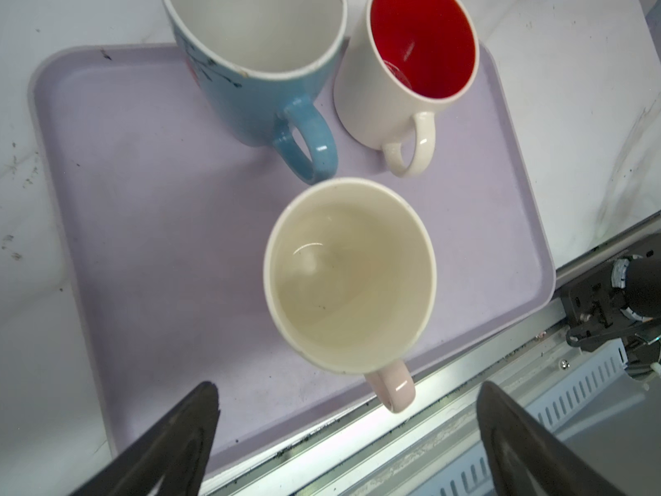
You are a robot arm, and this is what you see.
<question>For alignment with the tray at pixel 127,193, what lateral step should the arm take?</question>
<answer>About 146 millimeters left.</answer>
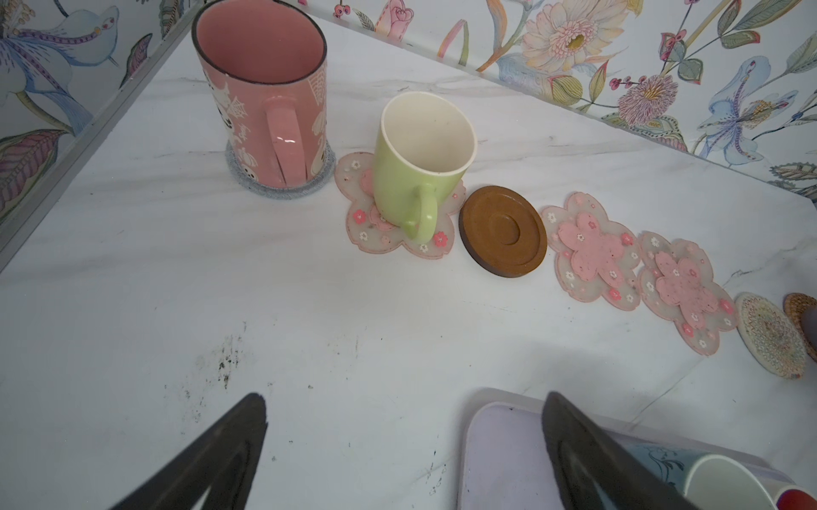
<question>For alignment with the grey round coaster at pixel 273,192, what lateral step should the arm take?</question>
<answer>About 129 millimeters left.</answer>
